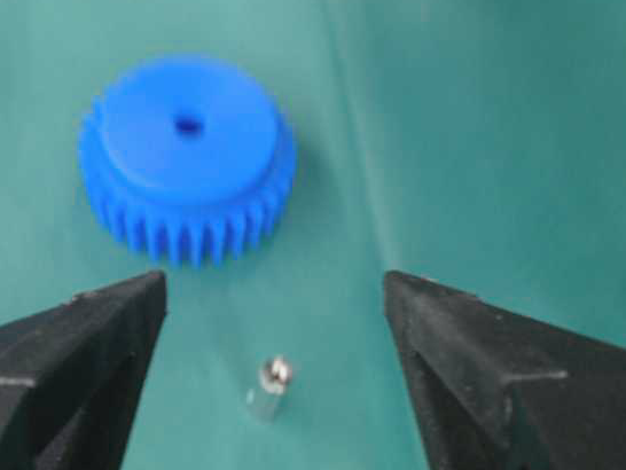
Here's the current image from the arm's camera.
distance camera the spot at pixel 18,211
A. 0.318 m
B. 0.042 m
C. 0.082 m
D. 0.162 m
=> A
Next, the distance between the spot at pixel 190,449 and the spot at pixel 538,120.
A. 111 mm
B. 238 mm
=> B
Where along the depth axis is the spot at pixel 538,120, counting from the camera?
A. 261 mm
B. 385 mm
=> B
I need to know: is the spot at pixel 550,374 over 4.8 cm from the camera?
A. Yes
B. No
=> A
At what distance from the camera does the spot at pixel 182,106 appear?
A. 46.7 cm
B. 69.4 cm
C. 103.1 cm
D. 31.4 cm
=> D
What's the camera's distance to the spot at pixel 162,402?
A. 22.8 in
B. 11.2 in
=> B
